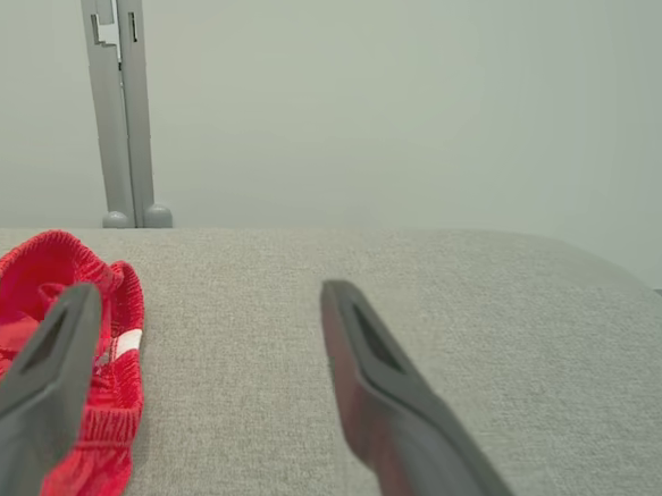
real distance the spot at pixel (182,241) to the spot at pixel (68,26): 37.0 cm.
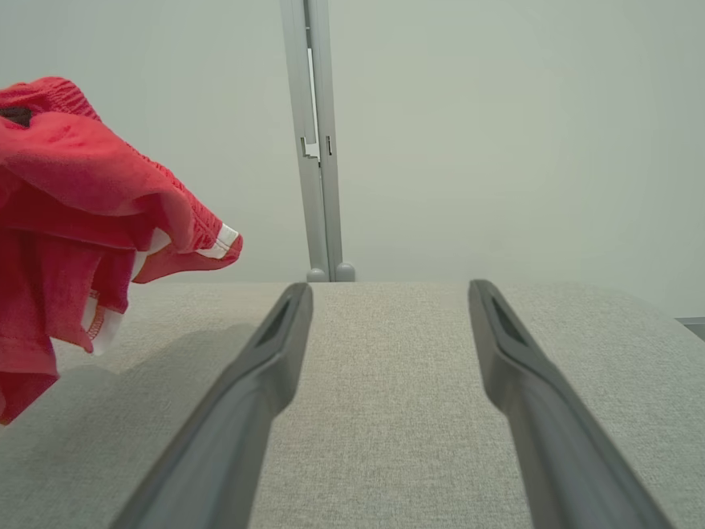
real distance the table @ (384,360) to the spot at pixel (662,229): 72.4 cm.
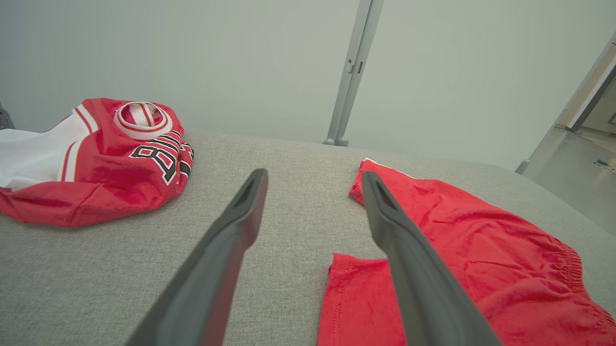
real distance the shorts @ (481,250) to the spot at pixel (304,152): 28.6 cm.
